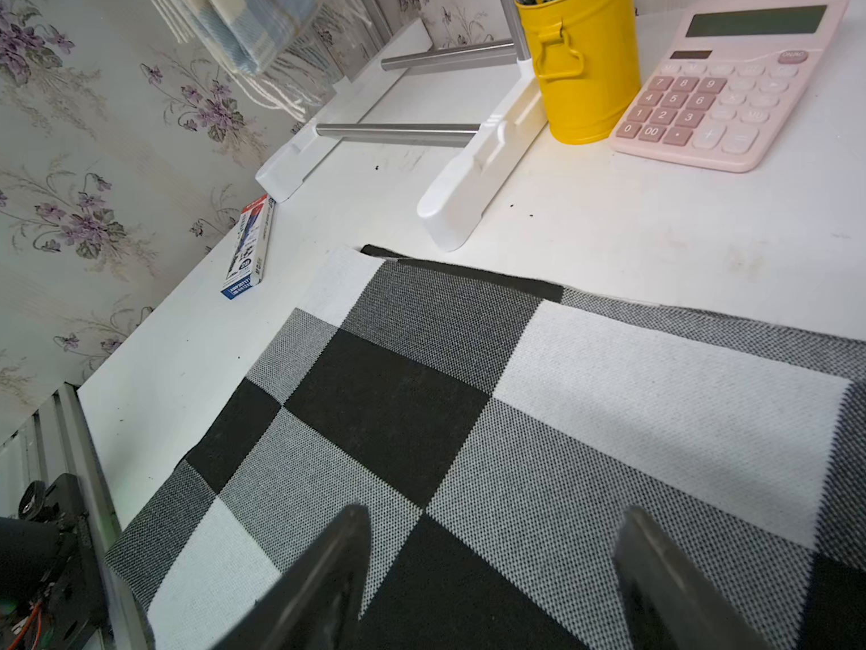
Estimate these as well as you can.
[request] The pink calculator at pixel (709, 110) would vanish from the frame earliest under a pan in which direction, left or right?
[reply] Left.
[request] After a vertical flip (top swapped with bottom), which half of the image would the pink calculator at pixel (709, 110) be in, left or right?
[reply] Right.
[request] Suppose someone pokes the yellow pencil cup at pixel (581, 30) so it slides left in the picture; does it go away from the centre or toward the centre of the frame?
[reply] Toward the centre.
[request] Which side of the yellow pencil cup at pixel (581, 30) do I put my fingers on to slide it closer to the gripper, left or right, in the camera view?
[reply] Right.
